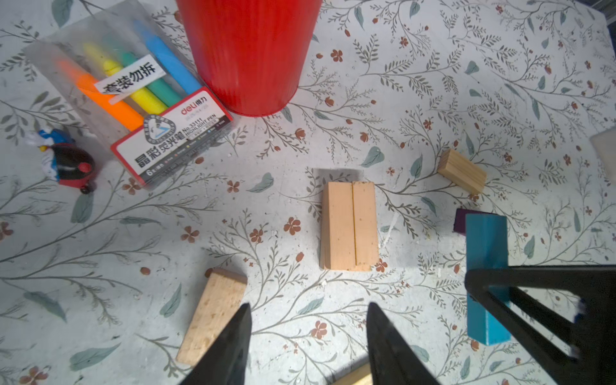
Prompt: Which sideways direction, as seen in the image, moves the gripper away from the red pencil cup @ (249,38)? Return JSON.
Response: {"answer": "right"}

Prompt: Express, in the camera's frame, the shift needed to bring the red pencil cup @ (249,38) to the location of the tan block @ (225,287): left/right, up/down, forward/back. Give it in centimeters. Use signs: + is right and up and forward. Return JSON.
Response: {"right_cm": -2.7, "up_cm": -16.0, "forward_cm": 3.2}

